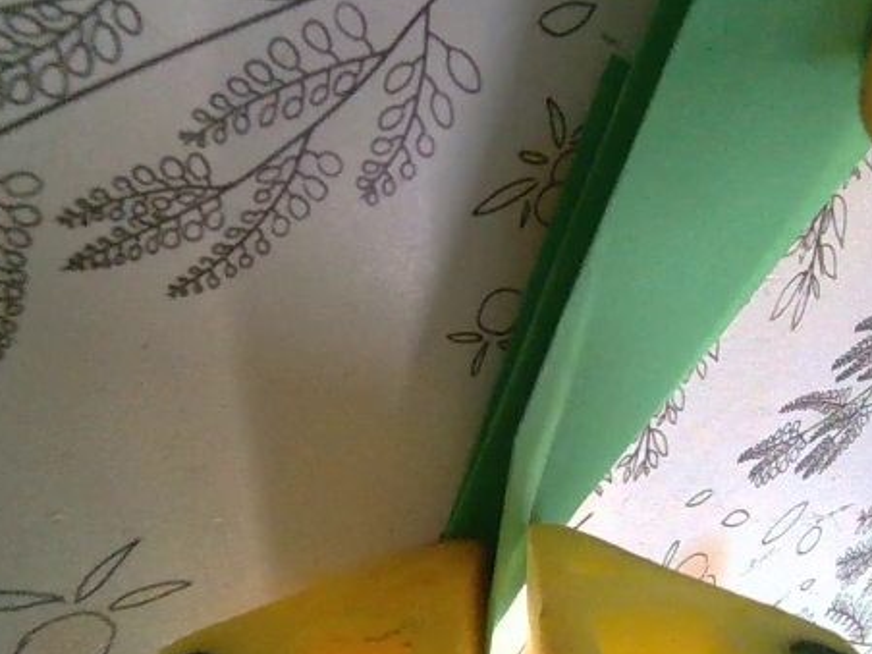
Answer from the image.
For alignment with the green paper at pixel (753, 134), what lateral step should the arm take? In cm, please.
3 cm right
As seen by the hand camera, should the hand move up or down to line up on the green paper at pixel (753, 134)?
up
